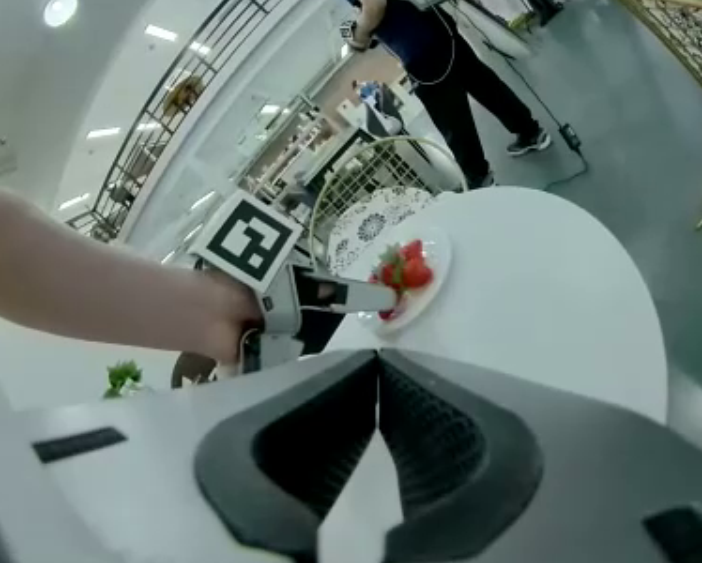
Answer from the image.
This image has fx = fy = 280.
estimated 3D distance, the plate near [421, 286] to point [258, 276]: 0.6 ft.
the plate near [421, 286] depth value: 1.0 ft.
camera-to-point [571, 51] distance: 4.7 ft.
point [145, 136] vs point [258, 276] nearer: Point [258, 276].
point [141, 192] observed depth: 14.7 ft.
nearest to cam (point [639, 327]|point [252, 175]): Point [639, 327].
